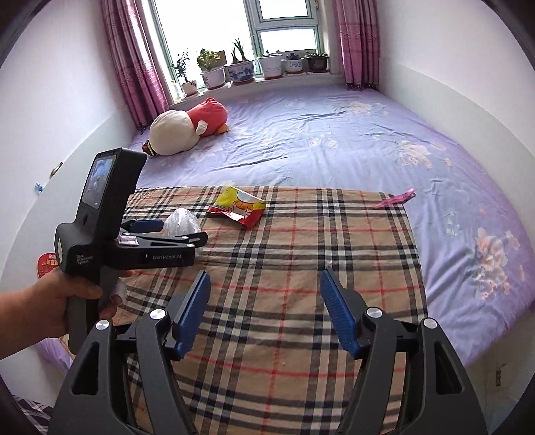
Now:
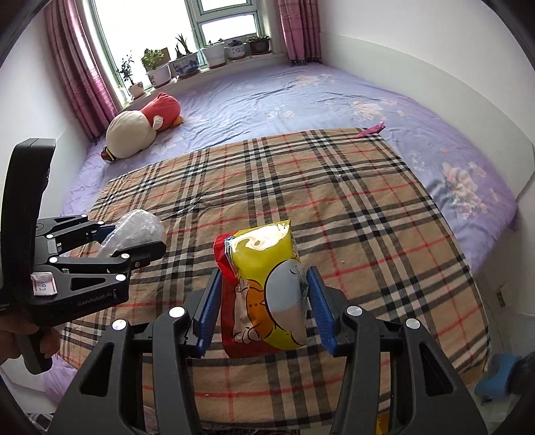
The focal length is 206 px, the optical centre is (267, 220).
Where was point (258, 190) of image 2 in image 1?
[242, 257]
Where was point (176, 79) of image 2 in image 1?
[230, 84]
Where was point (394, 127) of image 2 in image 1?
[438, 178]
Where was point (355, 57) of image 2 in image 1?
[412, 90]
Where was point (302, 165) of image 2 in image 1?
[297, 238]
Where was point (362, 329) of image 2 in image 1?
on the gripper
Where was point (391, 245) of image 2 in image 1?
[342, 363]
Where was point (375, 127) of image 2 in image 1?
[403, 195]
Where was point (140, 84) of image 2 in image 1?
[194, 82]
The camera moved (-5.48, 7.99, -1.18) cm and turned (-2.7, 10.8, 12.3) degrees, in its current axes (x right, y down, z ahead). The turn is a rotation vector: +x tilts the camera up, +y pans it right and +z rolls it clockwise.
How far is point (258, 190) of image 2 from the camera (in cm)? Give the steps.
Same point in image 1: (242, 257)
Lens distortion: small
Without the rotation = (242, 257) rotated by (2.7, -10.8, -12.3) degrees = (210, 257)
Shift in y = 257 - 190 = 67 px
Pixels from centre = 257 - 220 = 37 px
Depth = (focal length × move down - pixels from centre × move ahead) / shift = (206 × 7.99 - 37 × (-1.18)) / 67 = (1645.94 - (-43.66)) / 67 = 1689.6 / 67 = 25.2 cm
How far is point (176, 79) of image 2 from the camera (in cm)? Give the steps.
Same point in image 1: (230, 84)
Lens distortion: too large to triangulate
Depth ≈ 127.3 cm
